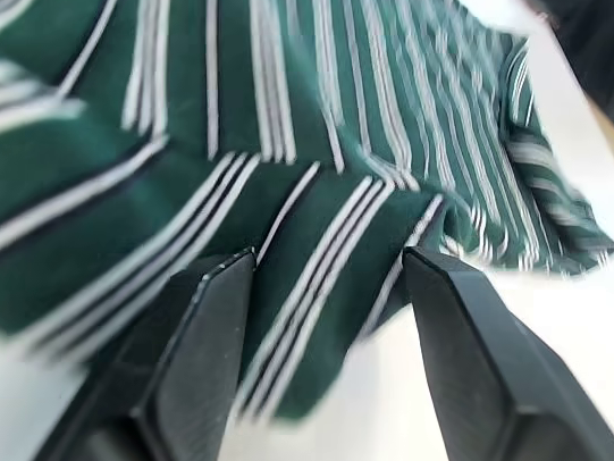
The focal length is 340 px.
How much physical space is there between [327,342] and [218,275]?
0.126 ft

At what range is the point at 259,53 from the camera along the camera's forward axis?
111 mm

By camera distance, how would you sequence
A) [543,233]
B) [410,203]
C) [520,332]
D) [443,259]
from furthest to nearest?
[543,233], [410,203], [443,259], [520,332]

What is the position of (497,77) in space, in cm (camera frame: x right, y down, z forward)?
(16.3, -13.0, 29.7)

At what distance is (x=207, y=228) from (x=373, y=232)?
48mm

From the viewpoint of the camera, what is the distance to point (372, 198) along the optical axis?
107mm

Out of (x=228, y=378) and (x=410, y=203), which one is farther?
(x=410, y=203)

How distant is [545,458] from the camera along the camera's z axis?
0.05m

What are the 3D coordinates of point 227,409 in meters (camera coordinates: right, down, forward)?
(-0.017, 0.038, 0.073)

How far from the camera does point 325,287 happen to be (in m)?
0.10

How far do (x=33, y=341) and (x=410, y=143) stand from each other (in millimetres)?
161

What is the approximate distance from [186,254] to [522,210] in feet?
0.70

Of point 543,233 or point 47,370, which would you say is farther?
point 543,233

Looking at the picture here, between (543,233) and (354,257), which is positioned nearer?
(354,257)

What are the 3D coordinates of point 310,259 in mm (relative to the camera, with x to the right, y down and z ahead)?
(1, 8, 97)

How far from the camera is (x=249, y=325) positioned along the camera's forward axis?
0.297ft

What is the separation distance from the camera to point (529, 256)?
0.19 metres

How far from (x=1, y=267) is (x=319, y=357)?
0.07 meters

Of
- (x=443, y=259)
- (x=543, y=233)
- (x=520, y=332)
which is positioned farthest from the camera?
(x=543, y=233)

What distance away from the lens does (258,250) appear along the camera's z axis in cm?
9.8

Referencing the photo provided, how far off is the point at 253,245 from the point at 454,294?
0.182 feet

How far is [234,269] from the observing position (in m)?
0.08

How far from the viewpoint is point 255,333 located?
0.295ft
